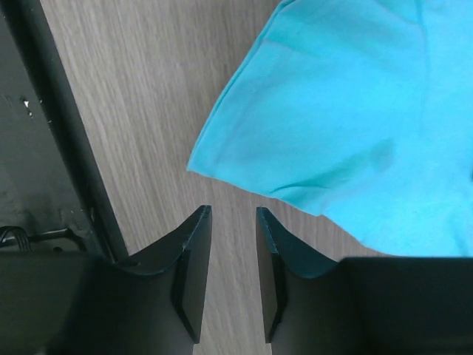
To grasp the turquoise cloth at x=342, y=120, the jaws have to slide right.
The axial distance from the jaws to the turquoise cloth is 0.08 m.
